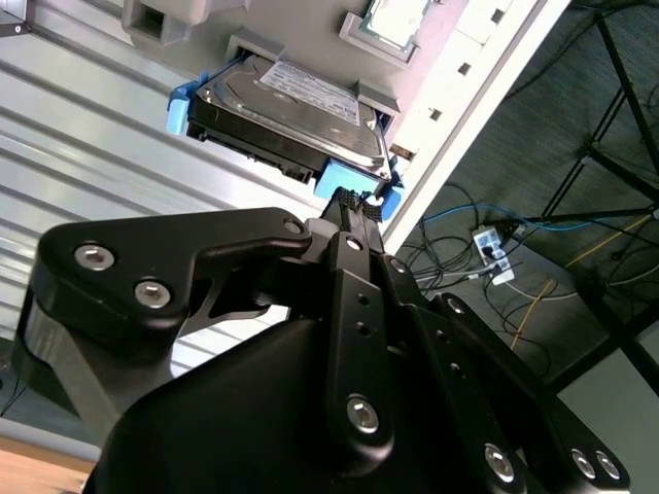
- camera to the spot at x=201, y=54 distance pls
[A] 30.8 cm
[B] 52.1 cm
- [A]
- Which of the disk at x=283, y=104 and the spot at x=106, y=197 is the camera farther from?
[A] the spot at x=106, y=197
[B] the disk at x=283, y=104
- [A]
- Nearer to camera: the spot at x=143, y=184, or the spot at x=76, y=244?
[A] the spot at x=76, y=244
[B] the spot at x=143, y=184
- [A]
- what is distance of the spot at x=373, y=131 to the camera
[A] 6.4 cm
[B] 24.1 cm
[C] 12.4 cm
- [B]
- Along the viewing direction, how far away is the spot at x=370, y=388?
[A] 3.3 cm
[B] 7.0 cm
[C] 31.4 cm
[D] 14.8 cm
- [B]
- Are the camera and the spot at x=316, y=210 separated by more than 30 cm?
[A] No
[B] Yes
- [B]
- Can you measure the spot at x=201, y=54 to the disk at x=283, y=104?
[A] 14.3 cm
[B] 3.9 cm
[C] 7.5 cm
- [A]
